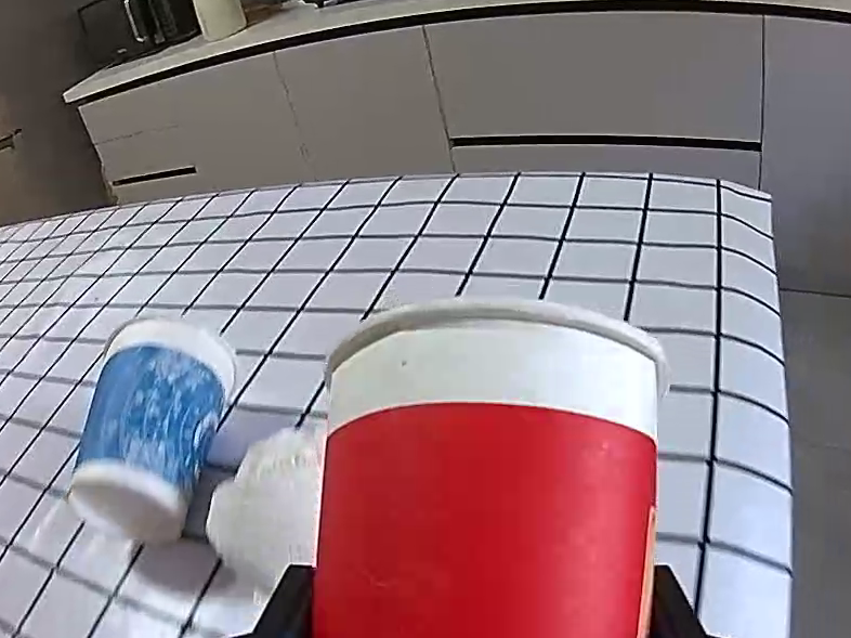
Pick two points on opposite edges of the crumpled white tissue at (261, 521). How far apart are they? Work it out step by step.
Physical span ≈ 5.6 cm
Edge pixels: (256, 589), (269, 437)
Apparent span = √((269 - 256)² + (589 - 437)²) = 153 px
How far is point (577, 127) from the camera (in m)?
1.446
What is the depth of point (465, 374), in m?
0.090
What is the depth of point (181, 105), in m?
1.669
